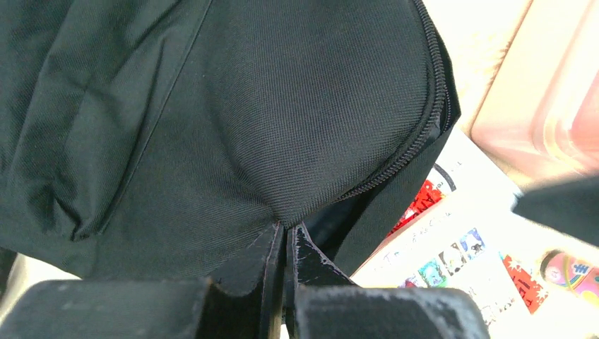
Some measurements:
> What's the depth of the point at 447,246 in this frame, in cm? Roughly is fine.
28 centimetres
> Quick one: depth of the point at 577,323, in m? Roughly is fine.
0.37 metres
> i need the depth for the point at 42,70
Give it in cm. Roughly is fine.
21 centimetres
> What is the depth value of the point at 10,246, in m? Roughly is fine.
0.23 metres
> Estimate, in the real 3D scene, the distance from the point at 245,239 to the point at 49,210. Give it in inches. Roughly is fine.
6 inches
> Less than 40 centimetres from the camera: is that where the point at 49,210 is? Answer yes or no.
yes
